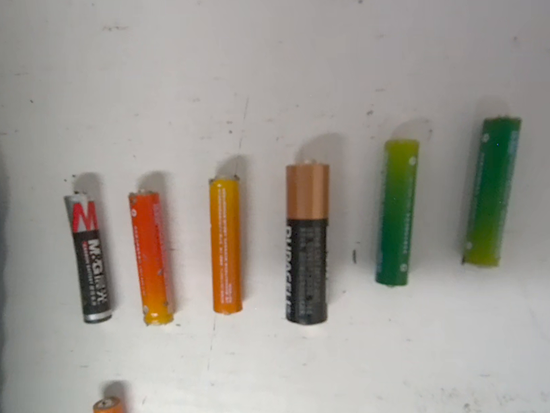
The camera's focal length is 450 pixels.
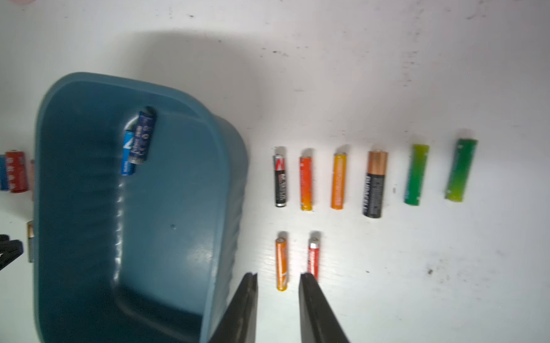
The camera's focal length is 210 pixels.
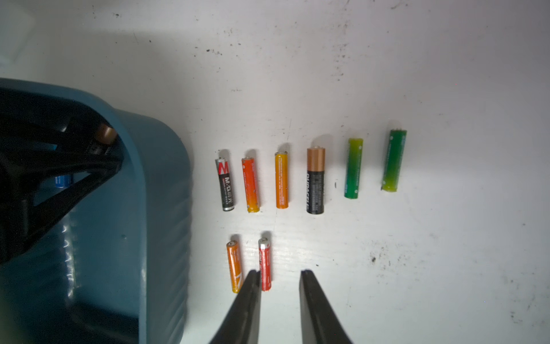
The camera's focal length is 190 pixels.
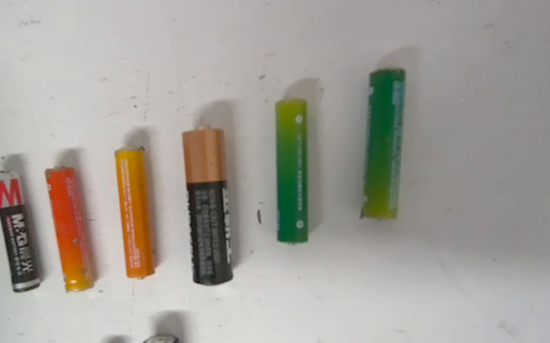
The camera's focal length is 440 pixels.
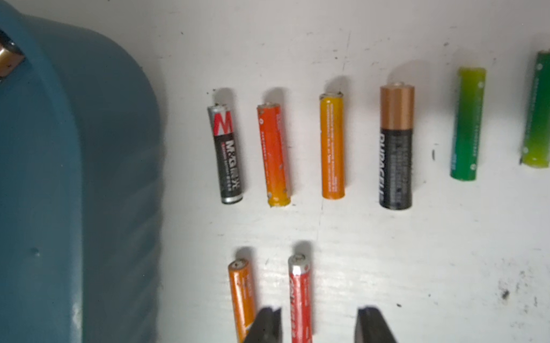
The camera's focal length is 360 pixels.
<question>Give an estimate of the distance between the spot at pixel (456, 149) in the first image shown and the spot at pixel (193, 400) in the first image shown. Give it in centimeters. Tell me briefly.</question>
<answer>Straight line: 12.0 centimetres.</answer>
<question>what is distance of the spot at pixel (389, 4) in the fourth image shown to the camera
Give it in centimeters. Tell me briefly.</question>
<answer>Looks like 15.0 centimetres.</answer>
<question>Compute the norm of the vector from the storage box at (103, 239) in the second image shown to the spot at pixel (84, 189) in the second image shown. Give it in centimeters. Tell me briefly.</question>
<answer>It's about 5.7 centimetres.</answer>
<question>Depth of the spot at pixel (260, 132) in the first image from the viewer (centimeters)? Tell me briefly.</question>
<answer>It's 15.5 centimetres away.</answer>
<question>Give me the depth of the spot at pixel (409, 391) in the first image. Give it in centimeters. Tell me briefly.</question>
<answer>Its depth is about 15.7 centimetres.</answer>
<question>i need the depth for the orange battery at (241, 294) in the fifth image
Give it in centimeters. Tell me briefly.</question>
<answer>About 17.9 centimetres from the camera.</answer>
